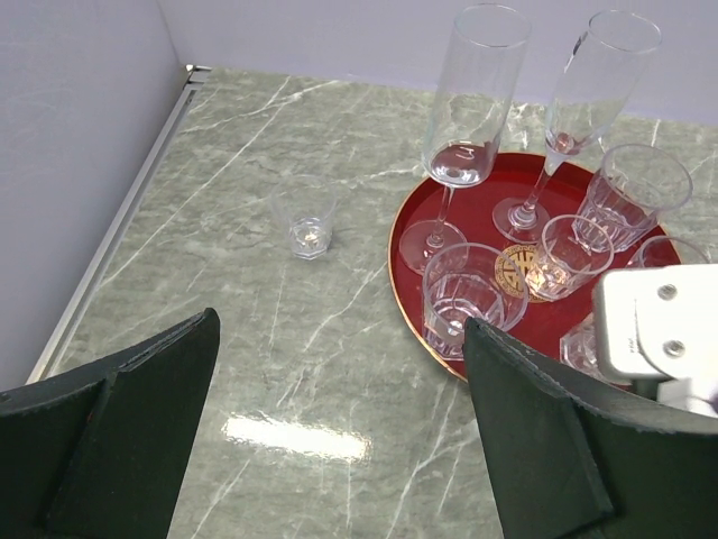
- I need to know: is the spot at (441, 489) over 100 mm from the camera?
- Yes.
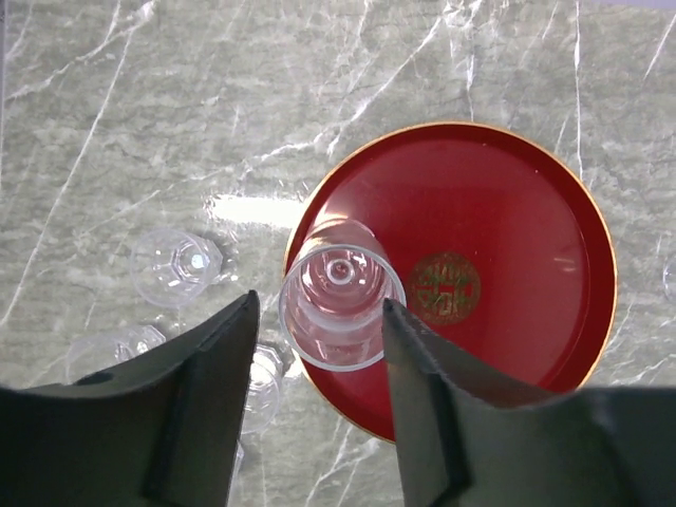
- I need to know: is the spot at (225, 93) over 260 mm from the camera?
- Yes.
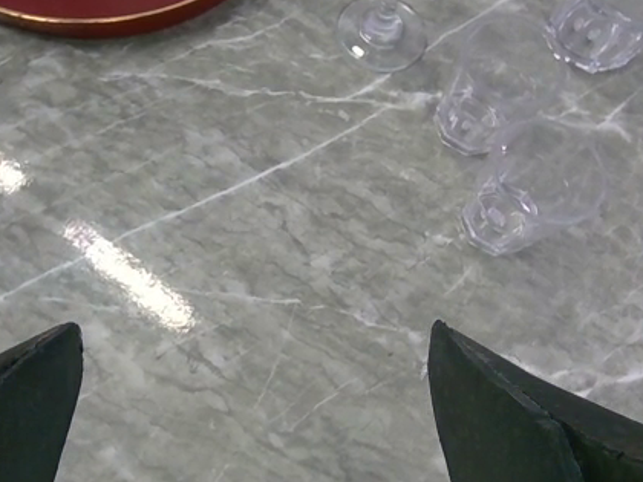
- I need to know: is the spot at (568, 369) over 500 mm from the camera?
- No.
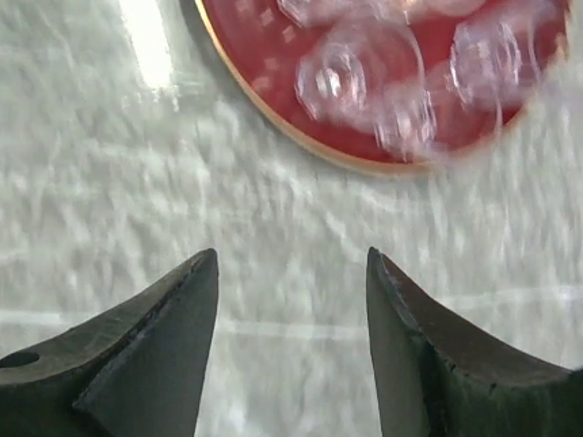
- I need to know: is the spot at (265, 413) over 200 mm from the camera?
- Yes.
